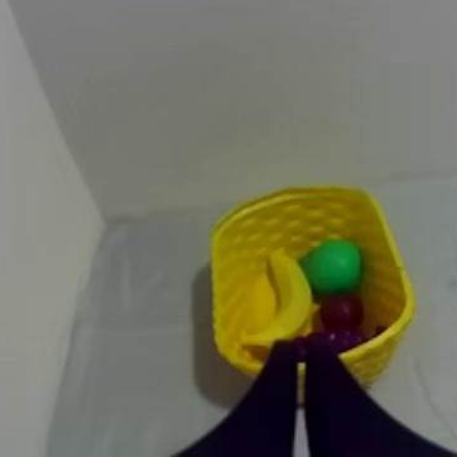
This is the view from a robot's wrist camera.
is the yellow basket at (299, 217) down or up from the banana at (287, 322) in the photo? one word answer up
Does the green fruit at (331, 263) exceed the width that fits between gripper fingers opened to 20 cm? no
In which direction, left or right, would the green fruit at (331, 263) need to slide to be horizontally centred in this wrist-camera image? left
Relative to the green fruit at (331, 263), how far left/right, up/down and forward/back is the banana at (287, 322), using the camera's directions? In centimetres, please. 5.0 cm left, 6.4 cm down and 2.0 cm back
The camera is staying still. Which way should the yellow basket at (299, 217) move so it's centred from side to side in the photo? left
